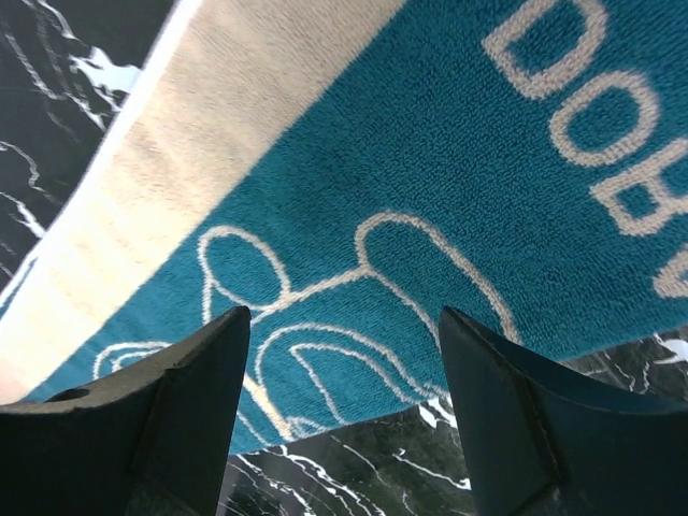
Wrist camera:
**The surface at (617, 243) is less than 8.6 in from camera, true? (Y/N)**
Y

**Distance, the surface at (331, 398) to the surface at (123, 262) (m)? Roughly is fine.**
approx. 0.14 m

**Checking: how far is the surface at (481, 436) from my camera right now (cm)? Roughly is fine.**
approx. 10 cm

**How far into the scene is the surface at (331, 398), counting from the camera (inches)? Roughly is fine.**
approx. 10 in

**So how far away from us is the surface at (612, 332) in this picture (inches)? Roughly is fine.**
approx. 6 in

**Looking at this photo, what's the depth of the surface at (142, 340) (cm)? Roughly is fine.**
approx. 28 cm

